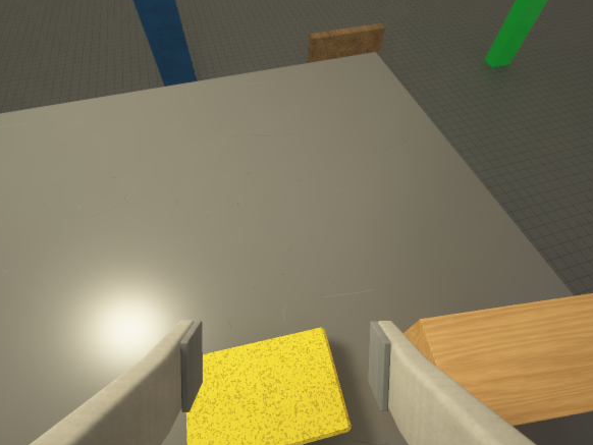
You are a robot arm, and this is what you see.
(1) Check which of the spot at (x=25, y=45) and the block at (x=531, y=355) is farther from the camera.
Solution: spot at (x=25, y=45)
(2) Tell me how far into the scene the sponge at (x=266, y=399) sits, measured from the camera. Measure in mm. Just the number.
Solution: 203
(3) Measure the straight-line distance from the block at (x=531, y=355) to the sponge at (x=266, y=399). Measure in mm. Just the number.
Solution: 151
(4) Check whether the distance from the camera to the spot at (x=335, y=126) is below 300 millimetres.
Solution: No
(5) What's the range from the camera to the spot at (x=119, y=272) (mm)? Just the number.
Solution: 276
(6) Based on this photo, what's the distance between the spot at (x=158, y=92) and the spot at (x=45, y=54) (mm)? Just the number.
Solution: 2070
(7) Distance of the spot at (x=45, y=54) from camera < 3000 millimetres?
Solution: Yes
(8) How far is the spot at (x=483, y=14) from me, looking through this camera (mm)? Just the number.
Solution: 2168
